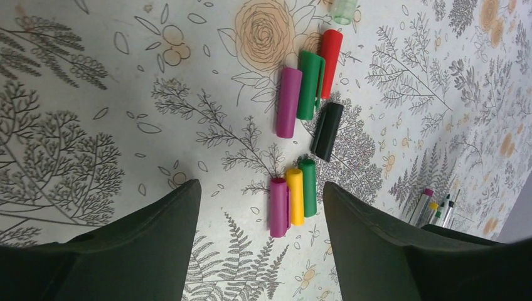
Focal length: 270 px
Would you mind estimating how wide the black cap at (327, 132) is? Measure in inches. 0.6 in.
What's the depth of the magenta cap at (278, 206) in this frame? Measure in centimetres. 18.0 cm.
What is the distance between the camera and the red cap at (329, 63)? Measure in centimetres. 16.9 cm.
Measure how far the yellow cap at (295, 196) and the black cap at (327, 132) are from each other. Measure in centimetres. 5.0 cm.
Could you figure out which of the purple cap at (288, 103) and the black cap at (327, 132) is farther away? The black cap.
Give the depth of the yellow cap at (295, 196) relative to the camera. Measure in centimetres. 18.5 cm.
